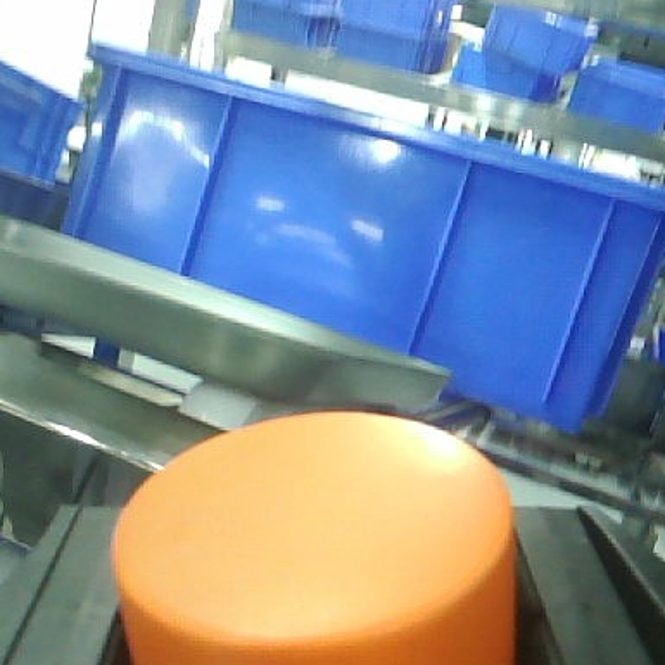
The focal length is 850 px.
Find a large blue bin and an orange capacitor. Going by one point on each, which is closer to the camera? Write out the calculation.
Large blue bin: pixel (498, 265), depth ≈ 59.8 cm
Orange capacitor: pixel (318, 562), depth ≈ 8.1 cm
Depths: 8.1 < 59.8
Closer to the camera: orange capacitor
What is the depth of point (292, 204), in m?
0.638
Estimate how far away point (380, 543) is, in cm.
8.3
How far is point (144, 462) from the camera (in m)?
0.238
